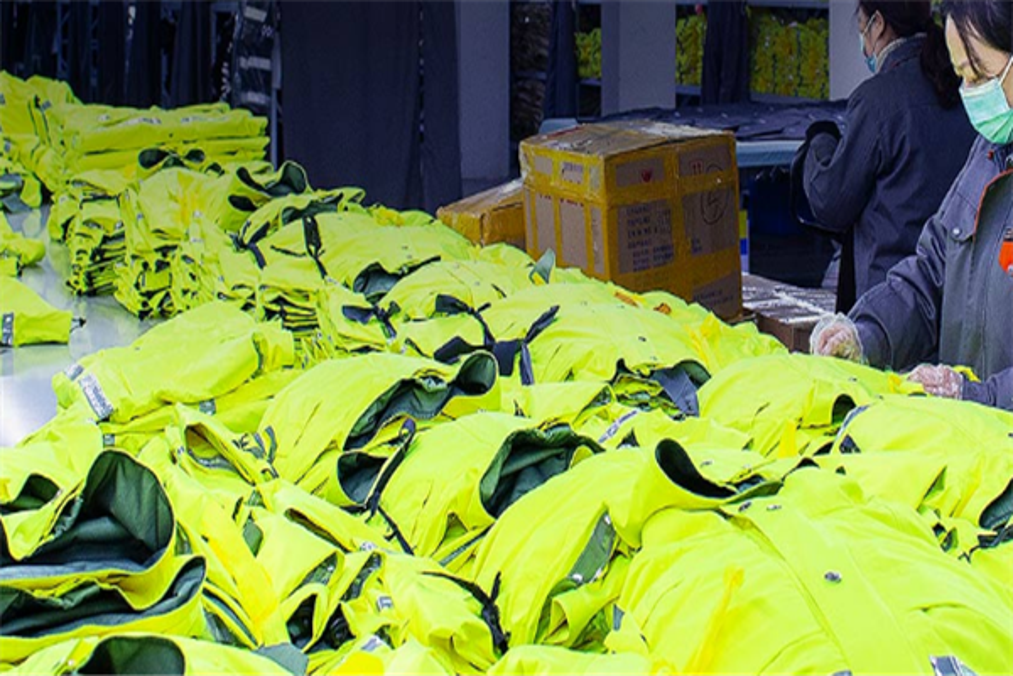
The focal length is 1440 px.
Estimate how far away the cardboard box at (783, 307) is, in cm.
495.3
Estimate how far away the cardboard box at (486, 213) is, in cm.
550.0
